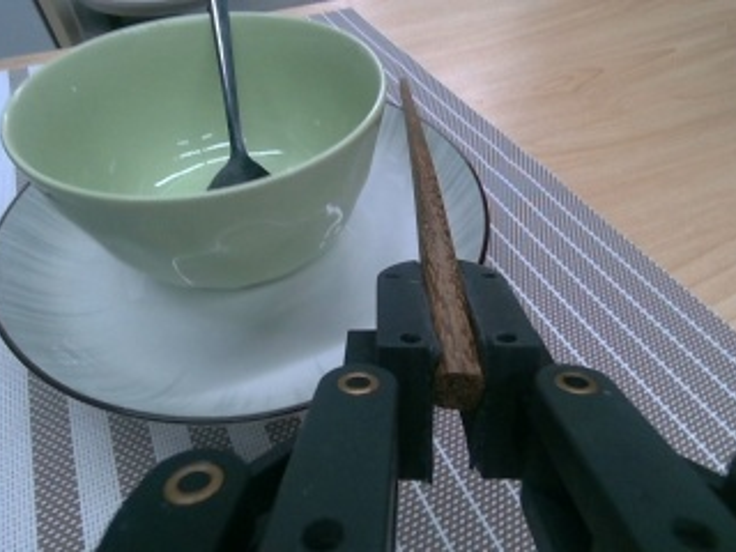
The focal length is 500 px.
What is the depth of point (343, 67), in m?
0.193
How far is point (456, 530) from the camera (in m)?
0.144
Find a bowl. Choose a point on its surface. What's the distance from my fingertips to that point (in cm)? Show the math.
Where the fingertips would meet: pixel (427, 308), depth ≈ 11.4 cm
Bowl: pixel (113, 134), depth ≈ 18.9 cm
Ahead = object depth − fingertip depth = 18.9 − 11.4 = 7.5 cm
Right of the fingertips ≈ -11.3 cm
Down from the fingertips ≈ -6.1 cm
Straight-line distance = √(ahead² + right² + down²) = √(7.5² + (-11.3)² + (-6.1)²) = 14.9 cm
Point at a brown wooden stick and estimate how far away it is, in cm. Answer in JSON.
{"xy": [461, 382], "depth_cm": 8.0}
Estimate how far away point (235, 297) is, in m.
0.189
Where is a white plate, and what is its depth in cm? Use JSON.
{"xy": [162, 350], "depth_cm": 17.3}
